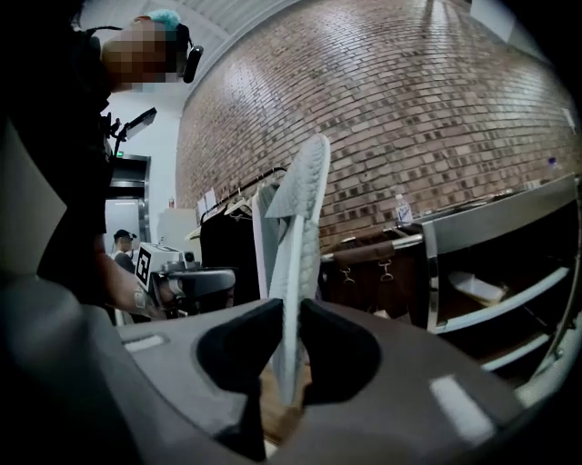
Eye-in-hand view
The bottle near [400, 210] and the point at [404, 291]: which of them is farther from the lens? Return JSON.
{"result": "bottle near [400, 210]"}
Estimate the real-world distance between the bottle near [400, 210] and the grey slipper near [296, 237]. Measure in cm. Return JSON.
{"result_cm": 67.3}
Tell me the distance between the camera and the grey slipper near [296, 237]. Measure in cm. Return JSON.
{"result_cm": 10.7}
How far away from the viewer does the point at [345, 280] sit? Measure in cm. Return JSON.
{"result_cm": 37.3}
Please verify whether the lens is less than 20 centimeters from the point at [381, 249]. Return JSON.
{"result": false}
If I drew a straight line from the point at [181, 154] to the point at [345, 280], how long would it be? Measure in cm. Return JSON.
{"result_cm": 324.2}
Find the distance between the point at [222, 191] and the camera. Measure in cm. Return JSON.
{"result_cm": 132.1}
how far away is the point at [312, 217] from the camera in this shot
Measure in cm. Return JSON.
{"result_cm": 11.4}
